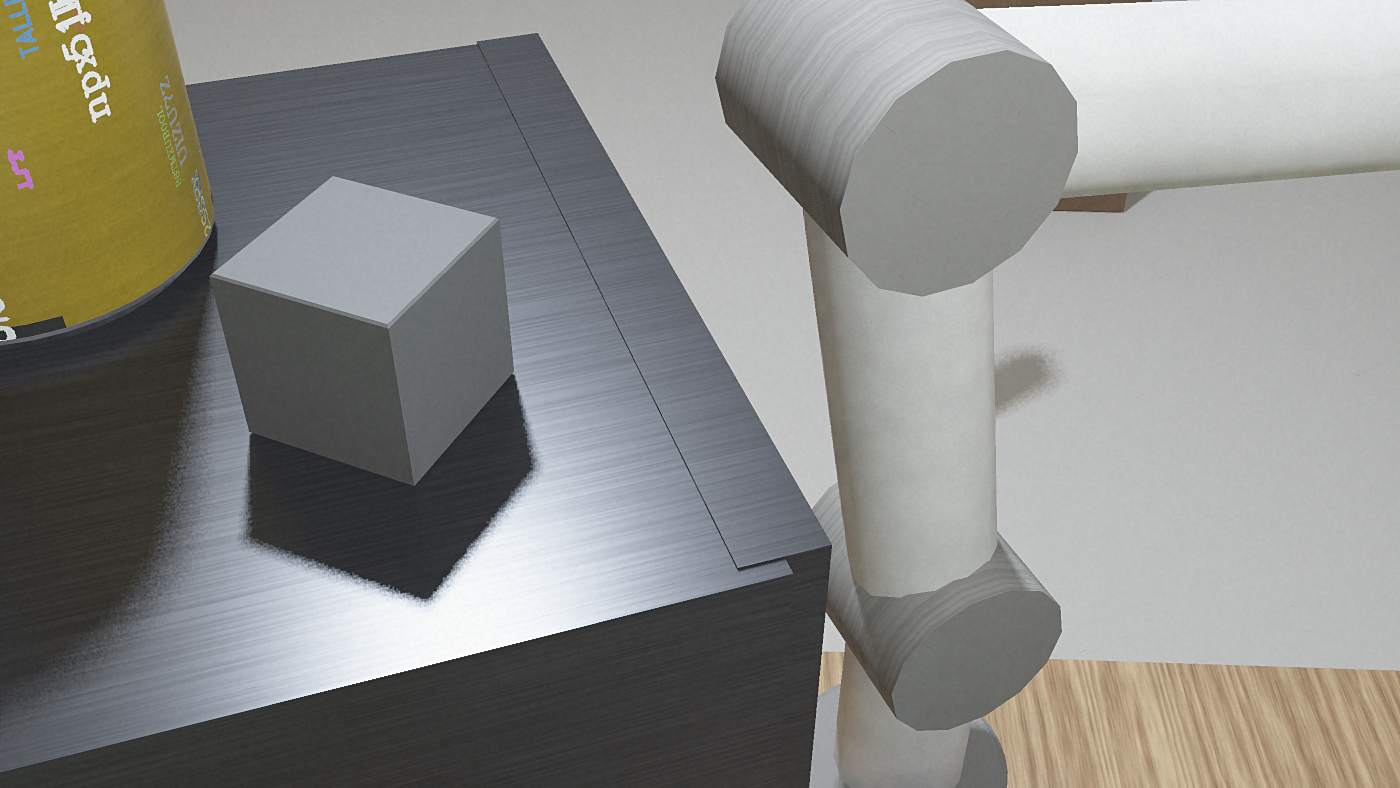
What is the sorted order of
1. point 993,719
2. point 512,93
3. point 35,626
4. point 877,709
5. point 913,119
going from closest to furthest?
point 35,626 → point 512,93 → point 913,119 → point 877,709 → point 993,719

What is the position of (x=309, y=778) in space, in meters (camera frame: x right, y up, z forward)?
(-0.060, -0.059, 0.218)

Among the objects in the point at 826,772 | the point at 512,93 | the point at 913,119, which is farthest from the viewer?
the point at 826,772

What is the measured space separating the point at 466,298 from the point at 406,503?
3.6 centimetres

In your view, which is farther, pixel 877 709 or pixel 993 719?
pixel 993 719

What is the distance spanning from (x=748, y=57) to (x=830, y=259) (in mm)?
74

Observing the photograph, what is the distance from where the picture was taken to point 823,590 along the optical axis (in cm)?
23.7

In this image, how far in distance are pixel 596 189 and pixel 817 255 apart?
0.20 metres

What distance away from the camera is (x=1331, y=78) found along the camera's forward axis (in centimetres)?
49.3

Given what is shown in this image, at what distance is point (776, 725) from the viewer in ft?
0.82

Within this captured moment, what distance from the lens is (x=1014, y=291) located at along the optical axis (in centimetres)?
223.9

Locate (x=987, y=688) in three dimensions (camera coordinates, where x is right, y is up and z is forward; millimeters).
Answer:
(129, -132, 638)

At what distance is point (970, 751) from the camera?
0.74 meters

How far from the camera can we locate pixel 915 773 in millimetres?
690

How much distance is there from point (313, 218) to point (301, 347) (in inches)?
0.99

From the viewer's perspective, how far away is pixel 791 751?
263mm

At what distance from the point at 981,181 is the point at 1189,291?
1920 millimetres

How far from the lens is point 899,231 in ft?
1.47

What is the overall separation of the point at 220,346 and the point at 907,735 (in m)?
0.47

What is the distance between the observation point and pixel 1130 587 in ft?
5.76

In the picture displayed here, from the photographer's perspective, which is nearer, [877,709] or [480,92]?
[480,92]

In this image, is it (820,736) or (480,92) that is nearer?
(480,92)

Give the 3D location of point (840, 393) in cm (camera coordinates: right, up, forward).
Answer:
(5.4, 0.0, 54.4)
